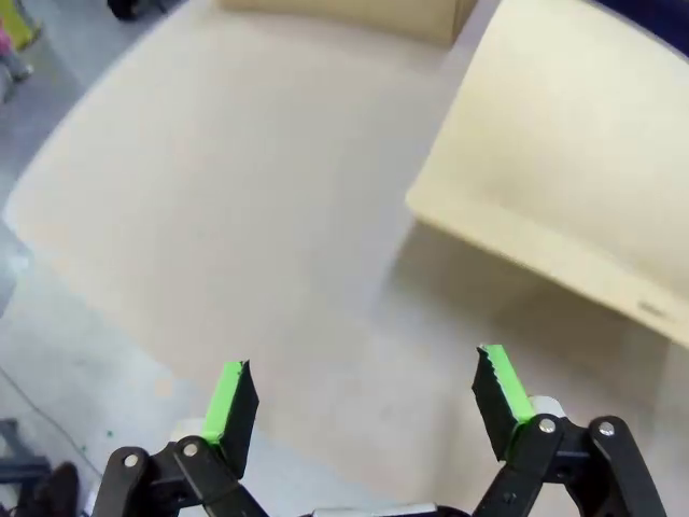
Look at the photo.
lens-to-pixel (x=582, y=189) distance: 13.7 cm
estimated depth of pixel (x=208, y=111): 27.0 cm
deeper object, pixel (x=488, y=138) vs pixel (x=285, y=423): pixel (x=285, y=423)
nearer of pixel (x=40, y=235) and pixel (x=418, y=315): pixel (x=418, y=315)
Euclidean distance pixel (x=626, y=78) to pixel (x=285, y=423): 26.1 cm
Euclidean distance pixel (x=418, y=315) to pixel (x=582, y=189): 10.7 cm
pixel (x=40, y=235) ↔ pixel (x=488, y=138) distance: 32.1 cm
